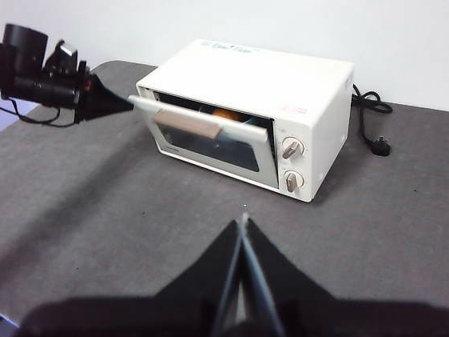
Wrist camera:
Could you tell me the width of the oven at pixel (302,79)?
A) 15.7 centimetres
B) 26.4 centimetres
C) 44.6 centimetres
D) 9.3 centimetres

B

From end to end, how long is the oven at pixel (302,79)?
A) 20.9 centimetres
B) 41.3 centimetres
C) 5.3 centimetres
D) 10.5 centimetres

B

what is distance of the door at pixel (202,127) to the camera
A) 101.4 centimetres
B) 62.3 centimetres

B

